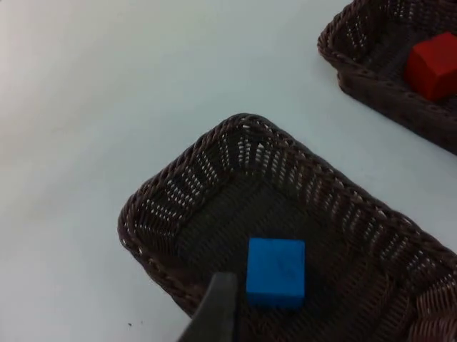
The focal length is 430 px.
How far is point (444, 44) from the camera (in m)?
0.480
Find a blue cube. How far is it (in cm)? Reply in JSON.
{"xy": [275, 281], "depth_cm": 37.1}
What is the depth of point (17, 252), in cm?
46.9
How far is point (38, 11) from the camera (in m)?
0.658
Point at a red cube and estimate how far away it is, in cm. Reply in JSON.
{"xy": [430, 71], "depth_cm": 46.9}
